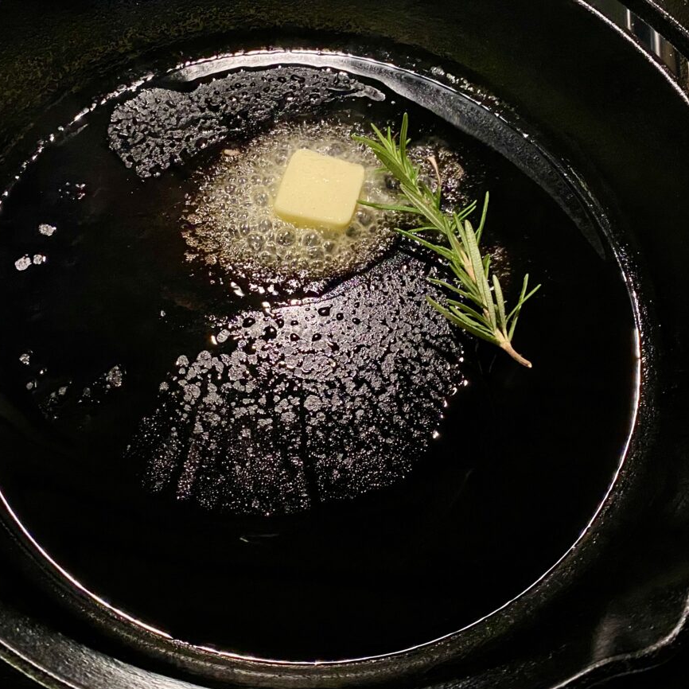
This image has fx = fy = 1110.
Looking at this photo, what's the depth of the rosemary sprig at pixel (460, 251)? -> Around 15.3 in.
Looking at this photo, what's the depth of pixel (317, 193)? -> Around 15.7 in.
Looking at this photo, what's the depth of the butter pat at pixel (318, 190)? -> Around 15.7 in.
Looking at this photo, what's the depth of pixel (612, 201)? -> Around 16.8 in.
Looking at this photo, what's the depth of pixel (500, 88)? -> Around 17.3 in.
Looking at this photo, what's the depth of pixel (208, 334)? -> Around 15.5 in.
